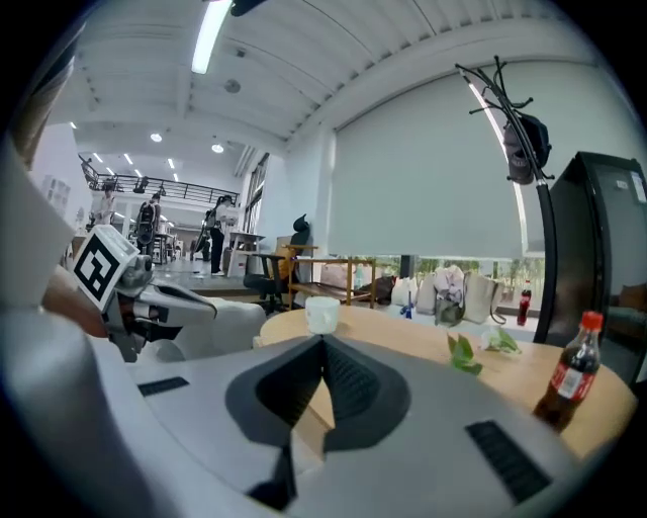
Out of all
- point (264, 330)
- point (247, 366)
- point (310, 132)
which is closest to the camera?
point (247, 366)

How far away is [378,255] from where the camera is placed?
1.36m

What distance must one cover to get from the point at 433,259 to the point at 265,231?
10.035 ft

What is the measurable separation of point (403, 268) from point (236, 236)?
2.57 m

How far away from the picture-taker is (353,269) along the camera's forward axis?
54.56 inches

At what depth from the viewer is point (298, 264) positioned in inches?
67.05

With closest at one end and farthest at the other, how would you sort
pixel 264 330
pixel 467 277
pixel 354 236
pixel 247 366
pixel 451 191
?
pixel 247 366, pixel 264 330, pixel 467 277, pixel 451 191, pixel 354 236

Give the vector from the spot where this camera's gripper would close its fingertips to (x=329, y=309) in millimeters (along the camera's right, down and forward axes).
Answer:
(16, 78, 282)

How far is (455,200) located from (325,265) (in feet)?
4.13

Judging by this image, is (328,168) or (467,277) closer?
(467,277)

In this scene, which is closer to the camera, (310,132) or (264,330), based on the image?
(264,330)

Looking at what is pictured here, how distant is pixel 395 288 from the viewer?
996 millimetres

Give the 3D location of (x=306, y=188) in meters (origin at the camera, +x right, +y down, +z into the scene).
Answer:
(-0.260, -0.969, 1.975)

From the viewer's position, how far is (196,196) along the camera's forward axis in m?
5.94

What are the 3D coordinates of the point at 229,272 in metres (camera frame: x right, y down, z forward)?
(-1.688, 0.236, 2.429)

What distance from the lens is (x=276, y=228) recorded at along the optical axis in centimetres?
266.2

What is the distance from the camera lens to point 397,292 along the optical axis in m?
0.98

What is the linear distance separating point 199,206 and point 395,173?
28.284 feet

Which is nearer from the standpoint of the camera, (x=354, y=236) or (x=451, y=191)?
(x=451, y=191)

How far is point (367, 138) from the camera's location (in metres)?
1.50

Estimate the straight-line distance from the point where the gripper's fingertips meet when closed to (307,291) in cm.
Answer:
99.3

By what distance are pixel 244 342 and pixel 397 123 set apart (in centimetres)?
234.6

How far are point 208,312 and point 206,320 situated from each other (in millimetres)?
12

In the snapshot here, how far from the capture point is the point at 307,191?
1.96 m

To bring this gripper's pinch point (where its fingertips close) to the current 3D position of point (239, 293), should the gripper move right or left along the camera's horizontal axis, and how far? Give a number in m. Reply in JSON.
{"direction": "left", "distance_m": 1.277}

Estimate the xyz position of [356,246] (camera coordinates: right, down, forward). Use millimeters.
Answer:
(315, -133, 1551)

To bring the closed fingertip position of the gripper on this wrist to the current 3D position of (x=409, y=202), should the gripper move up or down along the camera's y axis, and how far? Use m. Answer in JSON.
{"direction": "up", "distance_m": 0.526}
